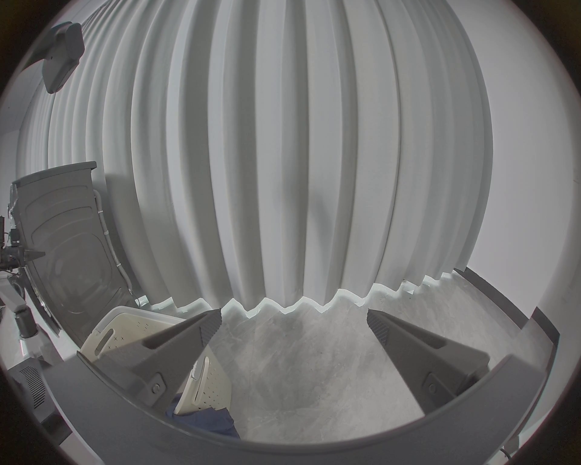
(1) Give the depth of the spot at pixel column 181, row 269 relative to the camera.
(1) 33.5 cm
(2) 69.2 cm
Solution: 2
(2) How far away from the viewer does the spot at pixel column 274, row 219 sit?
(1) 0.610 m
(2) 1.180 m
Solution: 1
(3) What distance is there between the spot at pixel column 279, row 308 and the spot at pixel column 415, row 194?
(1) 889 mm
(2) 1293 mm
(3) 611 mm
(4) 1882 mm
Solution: 1
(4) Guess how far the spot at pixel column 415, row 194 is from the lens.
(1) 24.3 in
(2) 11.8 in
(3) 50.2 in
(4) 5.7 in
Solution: 1
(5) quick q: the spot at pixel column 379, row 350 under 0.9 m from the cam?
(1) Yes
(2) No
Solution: 1
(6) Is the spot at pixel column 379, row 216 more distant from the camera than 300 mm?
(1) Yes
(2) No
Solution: 1
